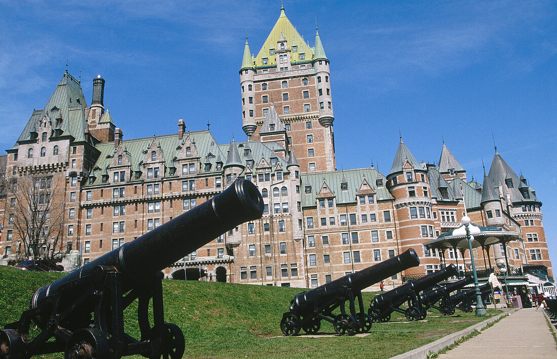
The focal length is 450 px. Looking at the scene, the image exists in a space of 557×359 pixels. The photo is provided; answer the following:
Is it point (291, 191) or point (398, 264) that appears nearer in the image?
point (398, 264)

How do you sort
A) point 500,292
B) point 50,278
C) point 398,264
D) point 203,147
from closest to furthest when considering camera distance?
point 398,264, point 50,278, point 500,292, point 203,147

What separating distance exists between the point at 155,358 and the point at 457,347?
26.7 feet

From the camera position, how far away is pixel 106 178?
206 feet

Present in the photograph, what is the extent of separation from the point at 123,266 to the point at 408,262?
1296 centimetres

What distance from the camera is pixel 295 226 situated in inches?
2239

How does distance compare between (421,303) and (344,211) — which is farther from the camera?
(344,211)

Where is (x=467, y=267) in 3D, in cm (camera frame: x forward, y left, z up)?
(6359, -2662, -1244)

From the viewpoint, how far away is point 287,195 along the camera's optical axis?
58.3m

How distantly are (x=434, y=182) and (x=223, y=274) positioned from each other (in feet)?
115

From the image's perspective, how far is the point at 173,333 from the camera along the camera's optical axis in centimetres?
838

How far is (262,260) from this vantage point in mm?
56031

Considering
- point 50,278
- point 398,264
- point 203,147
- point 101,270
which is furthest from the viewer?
point 203,147

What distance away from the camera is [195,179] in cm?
5994

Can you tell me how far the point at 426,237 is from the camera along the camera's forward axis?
2271 inches

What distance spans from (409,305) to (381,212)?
3635cm

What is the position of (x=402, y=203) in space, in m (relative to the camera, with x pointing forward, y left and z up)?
(59.00, -16.23, -3.14)

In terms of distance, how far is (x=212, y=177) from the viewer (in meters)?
59.7

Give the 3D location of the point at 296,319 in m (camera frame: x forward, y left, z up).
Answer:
(17.52, -0.72, -5.43)

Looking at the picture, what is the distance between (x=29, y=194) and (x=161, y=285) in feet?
177

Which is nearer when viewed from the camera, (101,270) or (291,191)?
(101,270)

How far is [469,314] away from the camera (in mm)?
29672

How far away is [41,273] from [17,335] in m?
15.5
